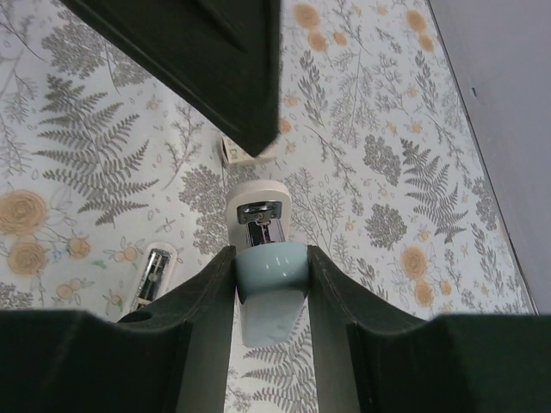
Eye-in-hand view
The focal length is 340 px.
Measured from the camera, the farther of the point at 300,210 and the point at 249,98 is the point at 300,210.
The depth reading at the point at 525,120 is 48 centimeters.
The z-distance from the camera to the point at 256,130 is 12 centimeters.
